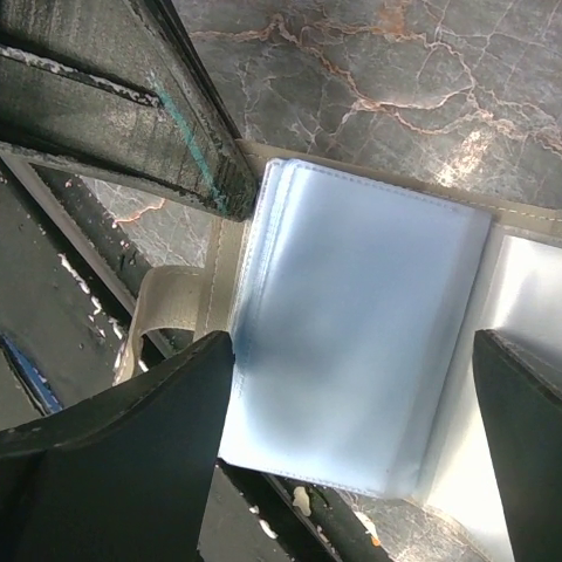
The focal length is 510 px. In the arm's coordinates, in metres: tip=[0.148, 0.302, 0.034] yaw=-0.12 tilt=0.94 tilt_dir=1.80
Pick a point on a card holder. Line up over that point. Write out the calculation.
Card holder: pixel (378, 293)
Spot straight below the gripper: (353, 340)
Error right in the image ≈ 0.008 m
Error up in the image ≈ 0.015 m
Image right, in the arm's axes = (cos(yaw), sin(yaw)) = (cos(-0.12), sin(-0.12)) = (0.993, -0.120)
Image up, in the arm's axes = (-sin(yaw), cos(yaw)) = (0.120, 0.993)
Move = error right · image right + error up · image up = 0.008 · (0.993, -0.120) + 0.015 · (0.120, 0.993) = (0.010, 0.014) m
Goal = tip + move = (0.148, 0.302) + (0.010, 0.014) = (0.158, 0.316) m
Length of the move = √(0.010² + 0.014²) = 0.017 m
Lined up before moving (within 0.02 m)? 0.017 < 0.02, so yes
